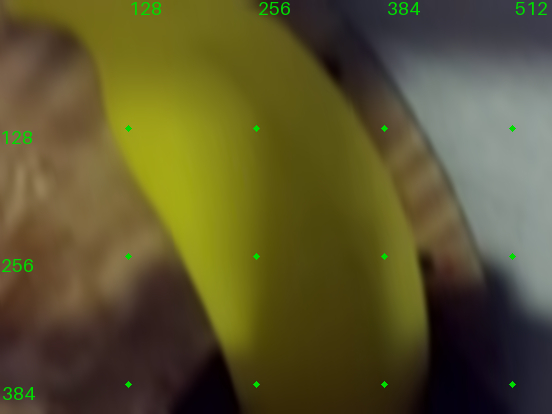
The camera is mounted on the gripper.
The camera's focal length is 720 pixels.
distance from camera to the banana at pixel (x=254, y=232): 103 mm.
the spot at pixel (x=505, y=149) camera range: 146 mm.
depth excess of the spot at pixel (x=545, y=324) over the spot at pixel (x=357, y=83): 36 mm.
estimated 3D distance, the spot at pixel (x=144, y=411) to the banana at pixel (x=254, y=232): 87 mm.
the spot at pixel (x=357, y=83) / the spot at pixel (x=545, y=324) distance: 78 mm.
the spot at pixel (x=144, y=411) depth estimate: 170 mm.
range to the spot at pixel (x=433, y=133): 147 mm.
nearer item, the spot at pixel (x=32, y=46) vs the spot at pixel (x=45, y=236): The spot at pixel (x=32, y=46).
